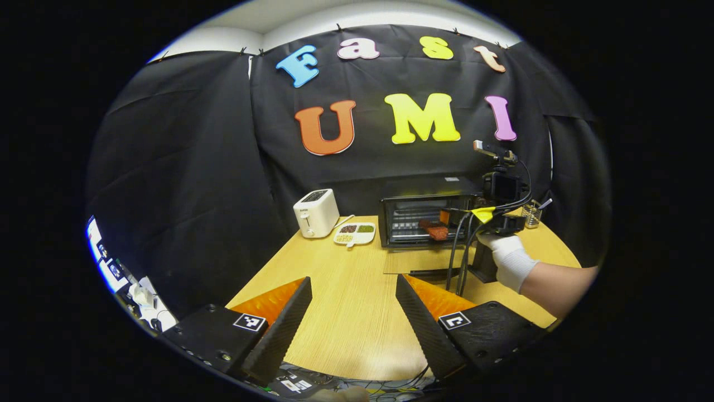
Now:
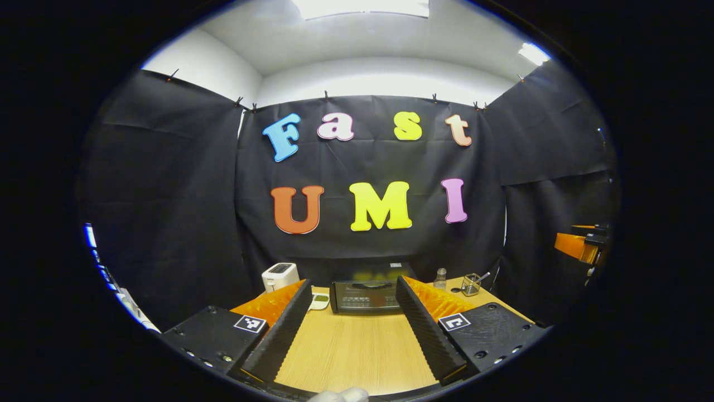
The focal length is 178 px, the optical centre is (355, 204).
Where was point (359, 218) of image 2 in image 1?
[400, 129]
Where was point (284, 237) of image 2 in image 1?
[316, 161]
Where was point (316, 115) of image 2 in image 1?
[332, 42]
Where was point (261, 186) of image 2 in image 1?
[283, 113]
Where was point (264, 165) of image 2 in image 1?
[283, 94]
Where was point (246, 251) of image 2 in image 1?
[274, 186]
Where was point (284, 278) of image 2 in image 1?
[320, 207]
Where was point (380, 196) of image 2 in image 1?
[421, 107]
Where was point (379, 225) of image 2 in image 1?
[424, 137]
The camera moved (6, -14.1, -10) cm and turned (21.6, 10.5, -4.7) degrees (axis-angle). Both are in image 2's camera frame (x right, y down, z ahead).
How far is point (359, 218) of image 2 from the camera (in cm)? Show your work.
Same point in image 1: (400, 129)
Lens distortion: too large to triangulate
Depth ≈ 94.7 cm
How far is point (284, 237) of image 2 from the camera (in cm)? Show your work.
Same point in image 1: (316, 161)
Lens distortion: too large to triangulate
Depth ≈ 90.5 cm
